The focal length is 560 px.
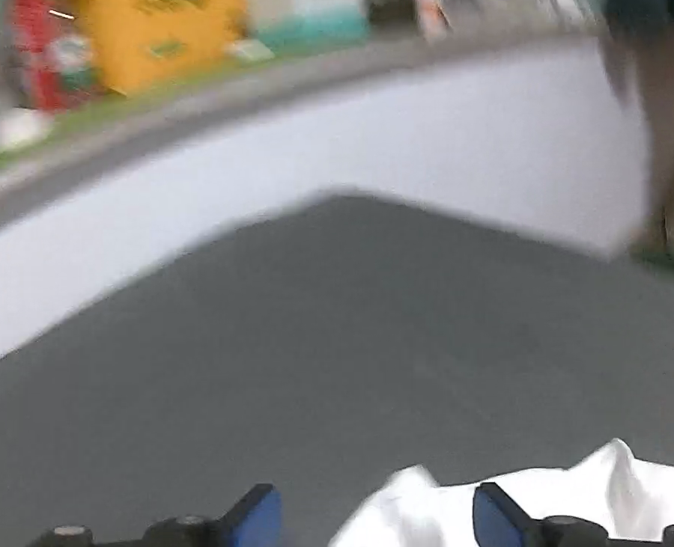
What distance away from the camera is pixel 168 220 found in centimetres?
55.1

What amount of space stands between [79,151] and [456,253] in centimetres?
34.5

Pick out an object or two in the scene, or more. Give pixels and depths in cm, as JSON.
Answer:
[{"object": "grey bed", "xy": [292, 325], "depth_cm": 39.5}, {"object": "yellow box", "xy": [172, 22], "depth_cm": 84.6}]

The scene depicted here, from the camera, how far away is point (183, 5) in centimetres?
84.4

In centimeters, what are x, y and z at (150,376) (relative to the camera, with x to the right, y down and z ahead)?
(-13.1, 6.9, 37.0)

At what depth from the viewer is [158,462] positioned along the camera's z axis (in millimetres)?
294

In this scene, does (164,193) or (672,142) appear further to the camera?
(672,142)

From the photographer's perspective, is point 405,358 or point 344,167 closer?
point 405,358

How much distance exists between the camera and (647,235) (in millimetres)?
1347

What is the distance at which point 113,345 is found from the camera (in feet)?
1.366

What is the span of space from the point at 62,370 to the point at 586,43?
1059mm

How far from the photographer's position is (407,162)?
0.750 metres

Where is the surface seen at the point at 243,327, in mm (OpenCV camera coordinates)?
(-68, 38, 403)

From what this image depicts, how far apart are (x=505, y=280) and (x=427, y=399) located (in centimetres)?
14.0

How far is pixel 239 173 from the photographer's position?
0.593 m

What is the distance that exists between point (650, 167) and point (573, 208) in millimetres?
445

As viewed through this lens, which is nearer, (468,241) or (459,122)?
(468,241)

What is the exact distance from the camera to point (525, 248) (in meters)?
0.437
